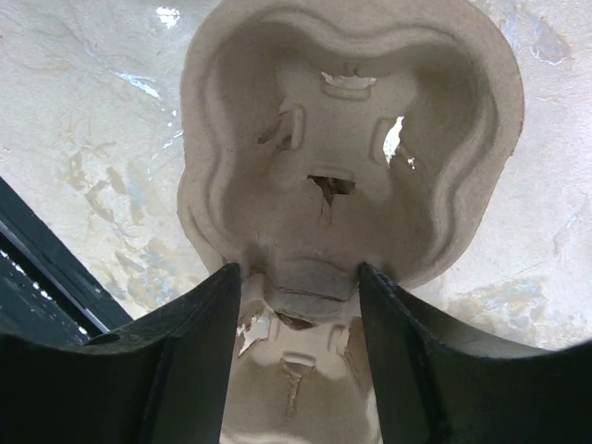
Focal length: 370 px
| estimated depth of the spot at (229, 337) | 12.3 centimeters. |
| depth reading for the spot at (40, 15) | 19.2 centimeters. |
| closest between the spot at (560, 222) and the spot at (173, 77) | The spot at (173, 77). |
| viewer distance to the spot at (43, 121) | 21.8 centimeters. |
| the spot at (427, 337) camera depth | 7.4 centimeters. |
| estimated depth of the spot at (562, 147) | 21.9 centimeters. |
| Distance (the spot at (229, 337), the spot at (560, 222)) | 23.5 centimeters. |
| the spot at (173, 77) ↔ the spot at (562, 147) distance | 23.5 centimeters. |
